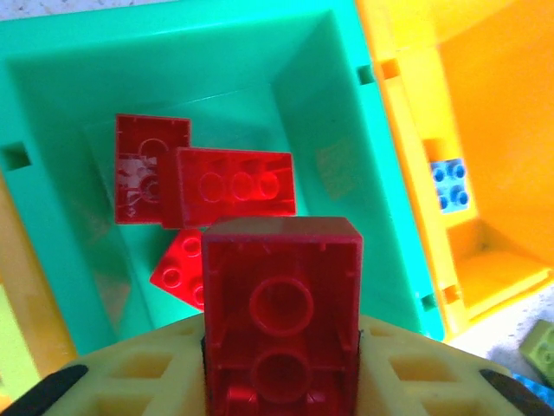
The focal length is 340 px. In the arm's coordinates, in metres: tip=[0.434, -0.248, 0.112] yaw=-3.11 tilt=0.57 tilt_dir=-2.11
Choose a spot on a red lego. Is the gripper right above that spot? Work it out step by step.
Red lego: at (281, 312)
Where the gripper would land: (281, 331)
Error right in the picture ≈ -0.006 m
Error up in the picture ≈ 0.011 m
Picture right, in the arm's axes = (cos(yaw), sin(yaw)) = (cos(-3.11), sin(-3.11)) = (-1.000, -0.032)
Picture up, in the arm's axes = (-sin(yaw), cos(yaw)) = (0.032, -1.000)
Move = error right * picture right + error up * picture up = -0.006 * (-1.000, -0.032) + 0.011 * (0.032, -1.000) = (0.006, -0.011) m
Goal = tip + move = (0.434, -0.248) + (0.006, -0.011) = (0.440, -0.259) m
Distance to move = sqrt(0.006^2 + (-0.011)^2) = 0.013 m
Lined up (within 0.02 m)? 0.013 < 0.02, so yes
